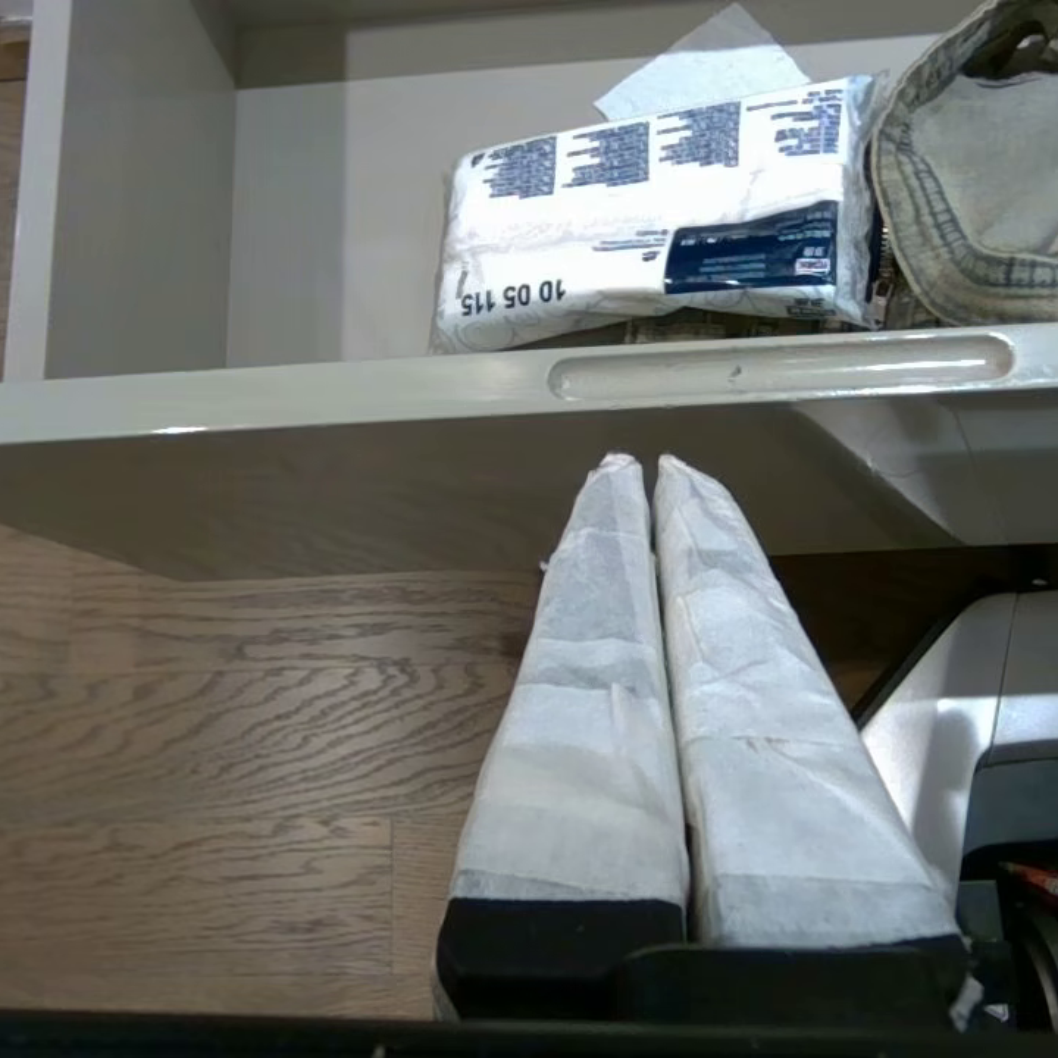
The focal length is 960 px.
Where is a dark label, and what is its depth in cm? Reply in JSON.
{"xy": [753, 252], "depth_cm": 39.5}
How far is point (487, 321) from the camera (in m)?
0.448
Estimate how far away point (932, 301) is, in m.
0.345
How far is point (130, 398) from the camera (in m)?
0.268
